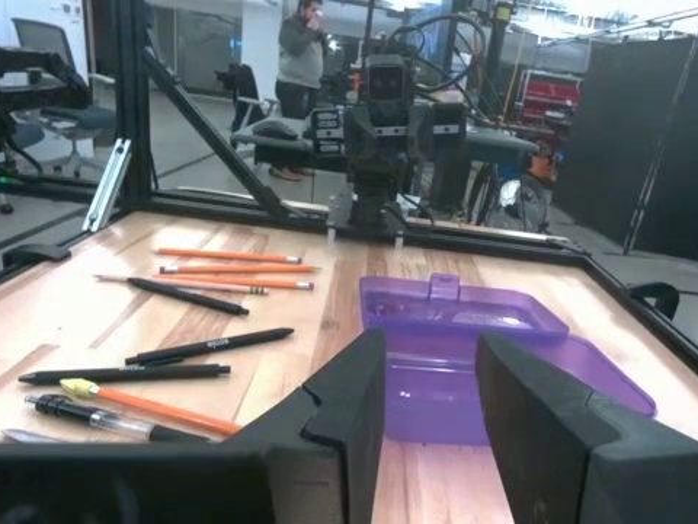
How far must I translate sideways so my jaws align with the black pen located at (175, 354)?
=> 19.0 centimeters to the left.
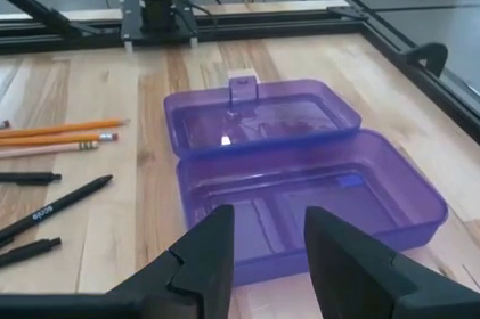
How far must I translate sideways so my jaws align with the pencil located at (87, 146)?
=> 18.2 centimeters to the left.
